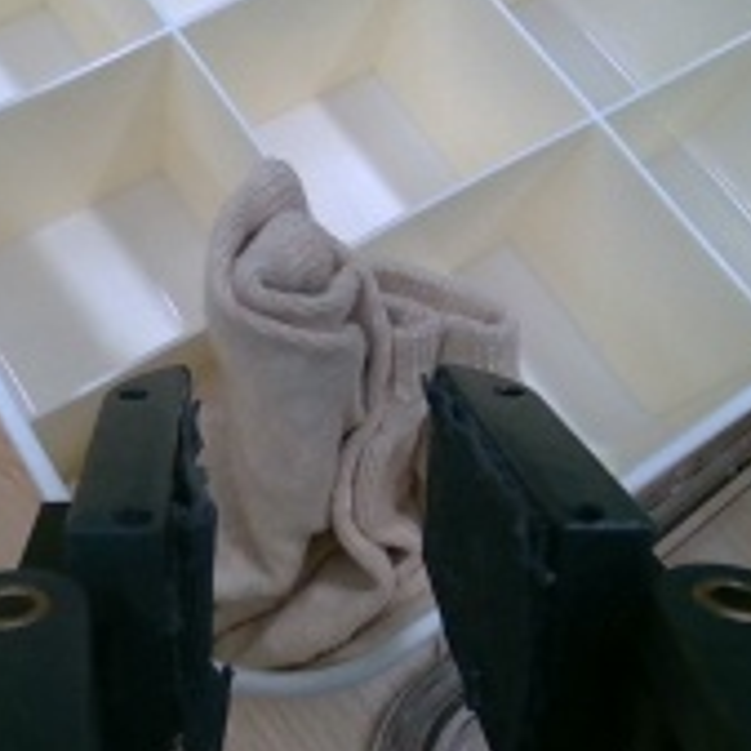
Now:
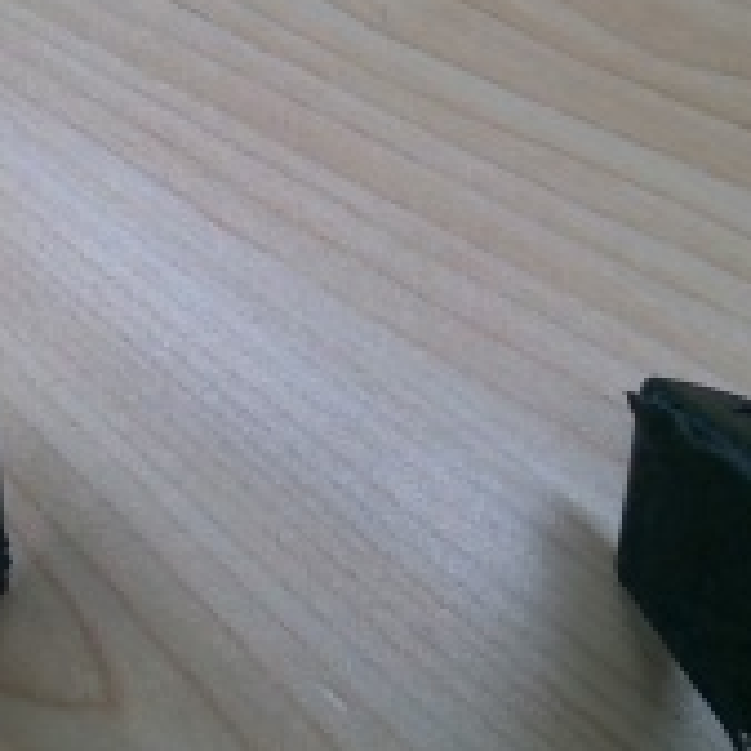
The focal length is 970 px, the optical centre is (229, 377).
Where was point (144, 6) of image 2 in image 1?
out of view
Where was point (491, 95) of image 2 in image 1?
out of view
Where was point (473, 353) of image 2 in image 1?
out of view
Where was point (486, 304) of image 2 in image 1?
out of view
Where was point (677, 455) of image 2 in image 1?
on the gripper
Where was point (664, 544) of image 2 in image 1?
on the gripper
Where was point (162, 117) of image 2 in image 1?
out of view
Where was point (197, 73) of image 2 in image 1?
out of view
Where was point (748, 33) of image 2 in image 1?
out of view
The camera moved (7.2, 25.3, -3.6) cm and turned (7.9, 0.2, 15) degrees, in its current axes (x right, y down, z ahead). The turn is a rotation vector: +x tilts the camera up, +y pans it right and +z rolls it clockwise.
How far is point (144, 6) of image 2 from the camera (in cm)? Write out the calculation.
Same point in image 1: out of view, so can't triangulate
Estimated depth ≈ 15.2 cm
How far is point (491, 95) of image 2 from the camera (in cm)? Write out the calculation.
Same point in image 1: out of view, so can't triangulate
Estimated depth ≈ 14.2 cm
